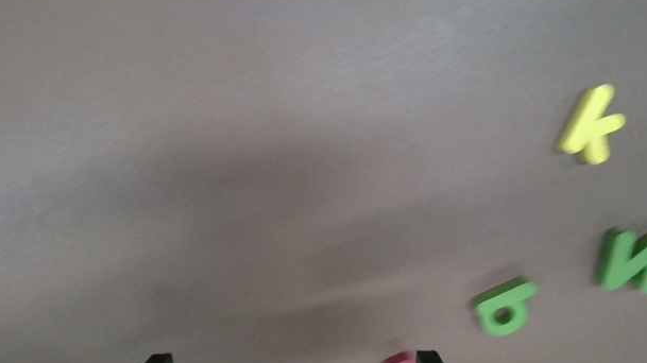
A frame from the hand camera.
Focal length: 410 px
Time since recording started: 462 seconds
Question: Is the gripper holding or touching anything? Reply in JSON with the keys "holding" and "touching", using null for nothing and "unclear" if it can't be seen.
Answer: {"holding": "unclear", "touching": "unclear"}

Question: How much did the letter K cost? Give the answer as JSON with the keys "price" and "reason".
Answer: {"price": null, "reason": "The price can't be told from the photo."}

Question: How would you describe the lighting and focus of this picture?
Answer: Dim and slightly blurry, with soft shadows

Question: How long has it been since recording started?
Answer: 462 seconds

Question: Please find the distance between the yellow letter at <589, 123> and the gripper's fingertips. No need to be exact.
Answer: 176 mm.

